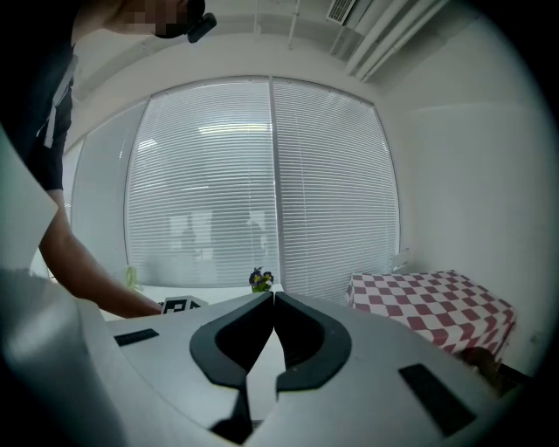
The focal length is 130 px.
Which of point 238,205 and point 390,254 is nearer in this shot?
point 238,205

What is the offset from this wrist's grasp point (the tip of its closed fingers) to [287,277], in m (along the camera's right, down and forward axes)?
(0.057, 0.268, 0.654)

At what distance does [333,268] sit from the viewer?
0.81m

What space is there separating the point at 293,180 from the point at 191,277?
2.714ft

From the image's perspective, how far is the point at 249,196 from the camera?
71.4 cm

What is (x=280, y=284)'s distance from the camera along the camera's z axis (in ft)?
2.46

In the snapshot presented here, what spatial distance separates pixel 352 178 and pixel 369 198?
0.20 m

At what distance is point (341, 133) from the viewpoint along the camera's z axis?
31.37 inches

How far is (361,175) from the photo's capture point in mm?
824

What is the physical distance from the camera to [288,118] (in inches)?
28.98

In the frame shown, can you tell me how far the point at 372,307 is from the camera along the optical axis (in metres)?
0.42

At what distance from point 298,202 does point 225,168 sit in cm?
45.9

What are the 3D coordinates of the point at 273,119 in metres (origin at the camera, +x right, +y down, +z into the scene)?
(-0.037, -0.674, 0.717)

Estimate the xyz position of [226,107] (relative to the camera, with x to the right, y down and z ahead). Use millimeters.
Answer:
(-346, -761, 665)

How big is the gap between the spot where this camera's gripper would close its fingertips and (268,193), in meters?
0.67

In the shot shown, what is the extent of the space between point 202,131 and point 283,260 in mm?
935

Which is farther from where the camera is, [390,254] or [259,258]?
[390,254]

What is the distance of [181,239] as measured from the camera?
64.7cm

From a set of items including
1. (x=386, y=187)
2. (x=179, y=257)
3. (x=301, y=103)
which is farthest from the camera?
(x=386, y=187)

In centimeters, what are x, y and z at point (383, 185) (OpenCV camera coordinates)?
(80.7, -30.0, 85.5)

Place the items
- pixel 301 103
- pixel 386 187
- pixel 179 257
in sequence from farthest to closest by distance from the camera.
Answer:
pixel 386 187 → pixel 301 103 → pixel 179 257

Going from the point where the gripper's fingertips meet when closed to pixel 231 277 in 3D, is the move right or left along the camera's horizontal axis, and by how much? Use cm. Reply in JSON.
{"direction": "left", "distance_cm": 26.6}

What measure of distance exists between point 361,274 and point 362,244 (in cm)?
21.2

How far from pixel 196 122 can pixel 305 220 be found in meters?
0.93

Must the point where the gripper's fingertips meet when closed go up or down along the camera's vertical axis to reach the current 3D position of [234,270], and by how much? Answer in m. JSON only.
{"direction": "down", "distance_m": 0.210}

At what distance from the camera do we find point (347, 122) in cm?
80.3
